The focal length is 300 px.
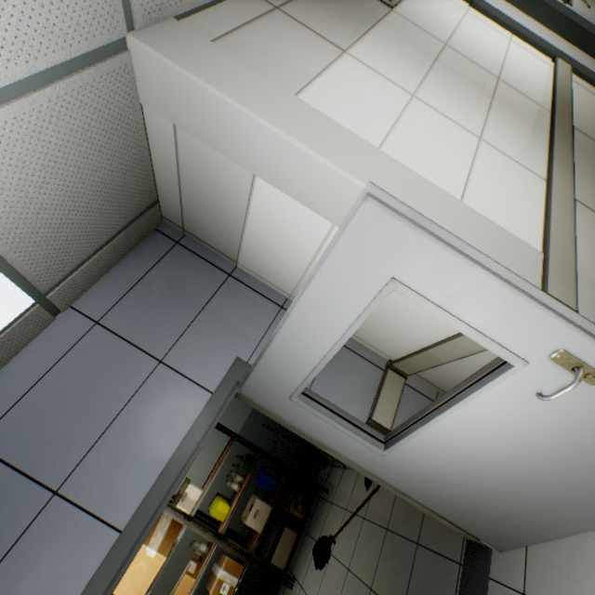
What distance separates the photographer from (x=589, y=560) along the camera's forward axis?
1585mm

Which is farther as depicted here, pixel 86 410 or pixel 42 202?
pixel 86 410

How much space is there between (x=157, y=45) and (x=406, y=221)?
134cm

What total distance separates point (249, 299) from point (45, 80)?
5.19 feet

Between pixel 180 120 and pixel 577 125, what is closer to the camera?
pixel 180 120

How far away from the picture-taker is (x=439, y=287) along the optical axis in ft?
3.93

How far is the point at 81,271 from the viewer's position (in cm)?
187

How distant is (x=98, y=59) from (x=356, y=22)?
1747 millimetres

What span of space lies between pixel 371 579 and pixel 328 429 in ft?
7.23

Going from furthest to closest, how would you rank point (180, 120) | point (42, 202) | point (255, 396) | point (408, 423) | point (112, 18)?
point (255, 396) > point (408, 423) > point (180, 120) > point (42, 202) > point (112, 18)

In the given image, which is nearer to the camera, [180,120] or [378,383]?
[180,120]

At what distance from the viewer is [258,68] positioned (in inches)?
59.8

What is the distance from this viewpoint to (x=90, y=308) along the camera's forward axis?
1987mm

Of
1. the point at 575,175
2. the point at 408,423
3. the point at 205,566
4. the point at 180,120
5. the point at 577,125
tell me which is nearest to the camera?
the point at 180,120

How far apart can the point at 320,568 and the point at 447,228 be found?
433cm

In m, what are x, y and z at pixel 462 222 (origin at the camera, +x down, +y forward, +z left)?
(-0.35, 1.40, -0.78)

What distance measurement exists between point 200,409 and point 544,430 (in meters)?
1.86

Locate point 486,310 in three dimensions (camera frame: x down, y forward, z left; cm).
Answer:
(5, 119, -76)

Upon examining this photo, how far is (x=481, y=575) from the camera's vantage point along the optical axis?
6.53 ft

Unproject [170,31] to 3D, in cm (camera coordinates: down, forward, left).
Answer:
(-124, 139, 59)

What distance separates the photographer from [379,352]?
7.93 feet

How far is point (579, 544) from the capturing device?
1.66 meters

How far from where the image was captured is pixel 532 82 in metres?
2.54
